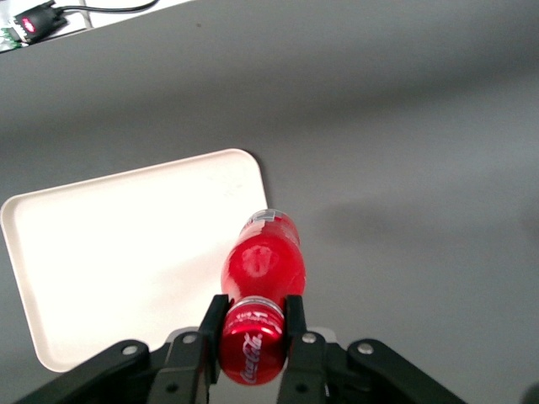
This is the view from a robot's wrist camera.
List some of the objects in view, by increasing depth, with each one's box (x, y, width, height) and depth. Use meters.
black cable connector: [0, 0, 159, 49], 0.447 m
white plastic tray: [0, 149, 267, 222], 0.453 m

